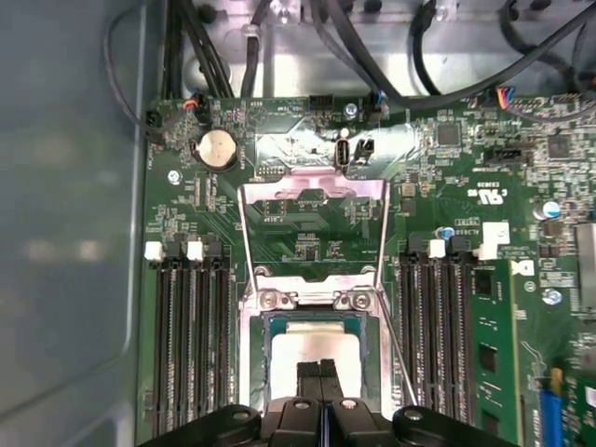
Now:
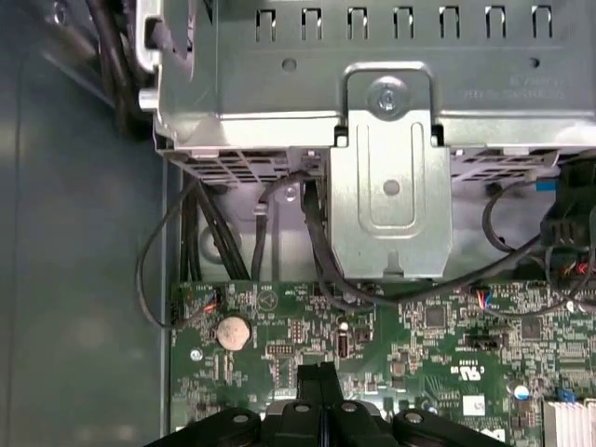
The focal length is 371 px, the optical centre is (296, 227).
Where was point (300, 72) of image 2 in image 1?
out of view
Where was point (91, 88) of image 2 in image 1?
out of view
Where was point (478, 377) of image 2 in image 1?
[500, 201]
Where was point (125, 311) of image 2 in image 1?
[87, 65]
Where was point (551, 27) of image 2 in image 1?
out of view
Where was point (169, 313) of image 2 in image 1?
[145, 127]
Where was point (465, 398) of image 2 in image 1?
[485, 224]
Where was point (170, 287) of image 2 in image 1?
[149, 103]
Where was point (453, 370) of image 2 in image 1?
[470, 193]
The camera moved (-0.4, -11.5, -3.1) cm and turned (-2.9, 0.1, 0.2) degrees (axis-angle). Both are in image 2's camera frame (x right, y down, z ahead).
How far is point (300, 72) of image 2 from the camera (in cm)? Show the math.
Same point in image 1: out of view, so can't triangulate
Estimated depth ≈ 15.2 cm
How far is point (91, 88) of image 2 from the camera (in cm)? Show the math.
Same point in image 1: out of view, so can't triangulate
Estimated depth ≈ 15.2 cm
